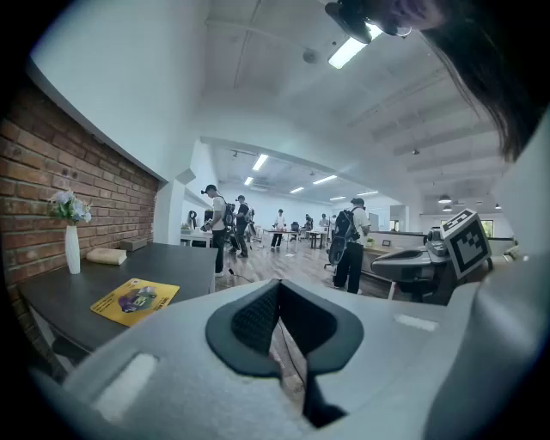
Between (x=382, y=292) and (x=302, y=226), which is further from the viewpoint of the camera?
(x=302, y=226)

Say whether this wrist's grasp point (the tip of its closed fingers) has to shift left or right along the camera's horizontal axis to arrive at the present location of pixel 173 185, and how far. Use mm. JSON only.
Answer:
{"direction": "left", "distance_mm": 1229}

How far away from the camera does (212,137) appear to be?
1491 mm

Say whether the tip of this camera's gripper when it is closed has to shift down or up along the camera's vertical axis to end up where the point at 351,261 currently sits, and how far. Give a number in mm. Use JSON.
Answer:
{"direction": "down", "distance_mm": 704}

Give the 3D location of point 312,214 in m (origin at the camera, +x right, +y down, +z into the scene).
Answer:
(1.407, -0.068, 5.102)

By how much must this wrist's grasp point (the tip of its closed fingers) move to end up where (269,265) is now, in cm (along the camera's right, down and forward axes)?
(-20.4, 113.6, 282.5)

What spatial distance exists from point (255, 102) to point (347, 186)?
177.60 inches

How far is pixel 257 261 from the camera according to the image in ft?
10.484

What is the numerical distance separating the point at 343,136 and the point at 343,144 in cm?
23.3

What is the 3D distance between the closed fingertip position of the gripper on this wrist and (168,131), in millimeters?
1612

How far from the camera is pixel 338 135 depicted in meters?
2.314

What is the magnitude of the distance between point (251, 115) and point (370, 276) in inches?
153.11

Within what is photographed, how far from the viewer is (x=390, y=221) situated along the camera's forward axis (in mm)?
4254

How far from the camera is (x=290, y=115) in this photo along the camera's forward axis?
191.4 cm

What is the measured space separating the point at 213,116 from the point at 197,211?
2.456 metres

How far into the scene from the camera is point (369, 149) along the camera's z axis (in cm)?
271.2

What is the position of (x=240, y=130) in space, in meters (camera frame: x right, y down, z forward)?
(-0.545, -1.253, 1.632)

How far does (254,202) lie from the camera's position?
491.9 centimetres

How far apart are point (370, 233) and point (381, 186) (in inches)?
60.01

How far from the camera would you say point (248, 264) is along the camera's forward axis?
2.933 m

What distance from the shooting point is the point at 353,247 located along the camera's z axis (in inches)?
73.43

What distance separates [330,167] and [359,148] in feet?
4.082

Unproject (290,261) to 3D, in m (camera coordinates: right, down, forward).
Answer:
(0.337, 1.245, 3.379)

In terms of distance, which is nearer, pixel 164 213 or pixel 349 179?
pixel 164 213

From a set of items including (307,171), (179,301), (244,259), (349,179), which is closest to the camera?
(179,301)

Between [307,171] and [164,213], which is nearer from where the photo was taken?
[164,213]

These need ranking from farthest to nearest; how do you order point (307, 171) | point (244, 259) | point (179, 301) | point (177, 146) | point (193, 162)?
point (307, 171) > point (244, 259) > point (193, 162) > point (177, 146) > point (179, 301)
